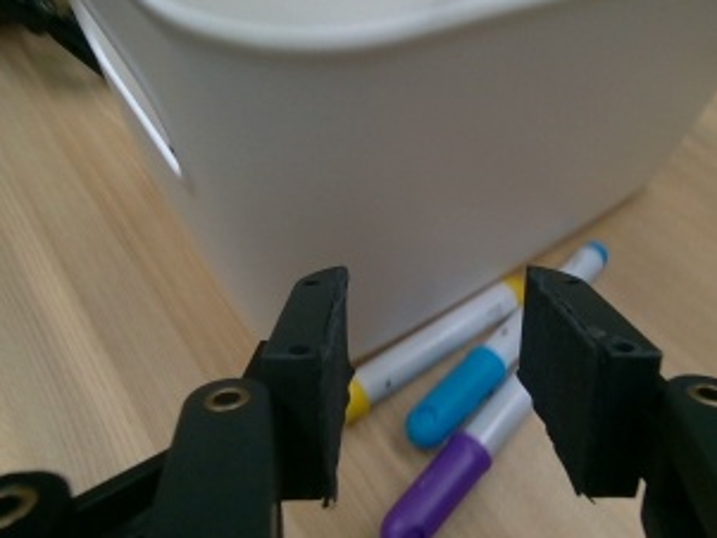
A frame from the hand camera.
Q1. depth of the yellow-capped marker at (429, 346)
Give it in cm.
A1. It's about 20.6 cm away.

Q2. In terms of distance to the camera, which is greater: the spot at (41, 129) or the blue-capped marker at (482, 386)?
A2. The spot at (41, 129) is farther.

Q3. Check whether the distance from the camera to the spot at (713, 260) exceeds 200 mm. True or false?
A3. true

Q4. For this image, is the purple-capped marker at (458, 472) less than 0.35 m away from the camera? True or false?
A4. true

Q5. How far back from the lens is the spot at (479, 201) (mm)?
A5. It's roughly 162 mm from the lens.

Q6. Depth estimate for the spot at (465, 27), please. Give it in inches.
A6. Close to 3.8 in.

